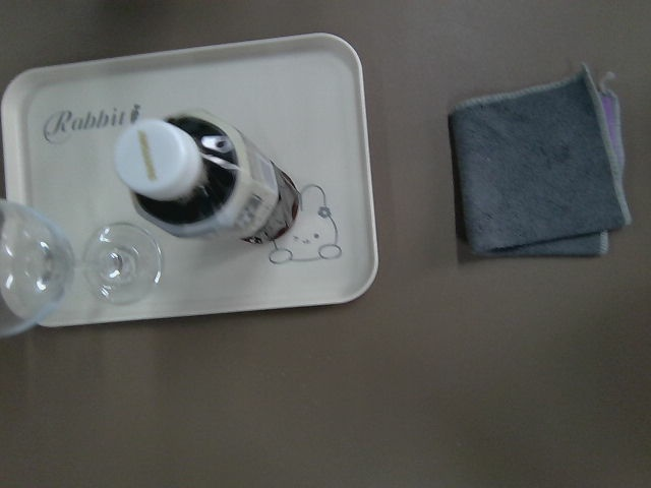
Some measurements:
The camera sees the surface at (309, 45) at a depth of 39.1 cm.
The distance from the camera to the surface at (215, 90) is 39.7 cm.
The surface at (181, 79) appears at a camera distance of 40.0 cm.
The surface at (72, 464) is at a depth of 40.2 cm.
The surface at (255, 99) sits 39.5 cm from the camera.
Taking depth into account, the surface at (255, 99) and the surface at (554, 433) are 36.5 cm apart.
